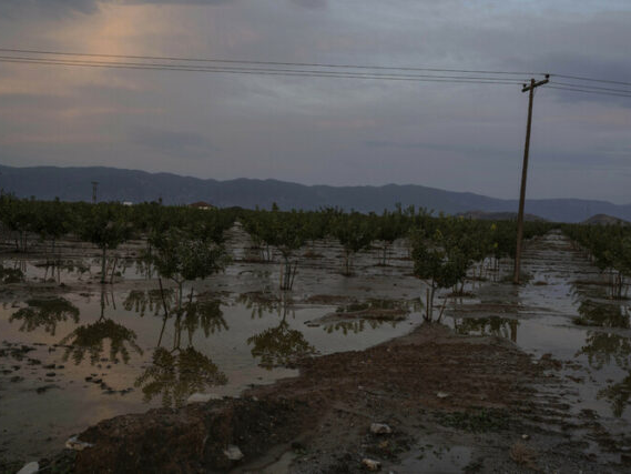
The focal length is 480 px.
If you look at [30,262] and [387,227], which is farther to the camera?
[387,227]

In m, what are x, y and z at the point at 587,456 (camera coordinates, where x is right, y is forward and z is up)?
(4.82, 8.57, -3.90)

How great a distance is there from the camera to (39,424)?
30.2 ft

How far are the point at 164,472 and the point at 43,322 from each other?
12462mm

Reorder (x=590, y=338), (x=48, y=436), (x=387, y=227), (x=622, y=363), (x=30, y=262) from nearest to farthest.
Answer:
(x=48, y=436), (x=622, y=363), (x=590, y=338), (x=30, y=262), (x=387, y=227)

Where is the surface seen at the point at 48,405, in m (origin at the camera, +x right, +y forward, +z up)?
(-5.67, 10.17, -3.58)

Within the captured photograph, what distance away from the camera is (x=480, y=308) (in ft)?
78.4

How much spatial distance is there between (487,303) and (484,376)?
12.8 meters

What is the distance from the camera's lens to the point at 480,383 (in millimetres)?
12517

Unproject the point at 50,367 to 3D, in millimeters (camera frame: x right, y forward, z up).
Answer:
(-6971, 12615, -3444)

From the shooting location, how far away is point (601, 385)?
12.7 m

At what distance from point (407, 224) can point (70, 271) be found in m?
32.5

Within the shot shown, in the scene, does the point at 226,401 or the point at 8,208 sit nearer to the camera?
the point at 226,401

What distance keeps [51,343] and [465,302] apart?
19.3 meters

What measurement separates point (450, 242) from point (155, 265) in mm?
12188

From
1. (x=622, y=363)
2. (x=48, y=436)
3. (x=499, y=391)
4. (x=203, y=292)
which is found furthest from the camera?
(x=203, y=292)

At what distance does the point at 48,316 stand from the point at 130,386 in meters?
8.77

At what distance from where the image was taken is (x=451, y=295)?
27311 millimetres

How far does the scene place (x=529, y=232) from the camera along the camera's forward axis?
6050 centimetres

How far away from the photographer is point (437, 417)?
10.1m

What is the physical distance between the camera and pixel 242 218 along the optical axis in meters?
59.8

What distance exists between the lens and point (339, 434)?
9.21 metres

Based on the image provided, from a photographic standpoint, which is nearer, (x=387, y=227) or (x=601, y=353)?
(x=601, y=353)
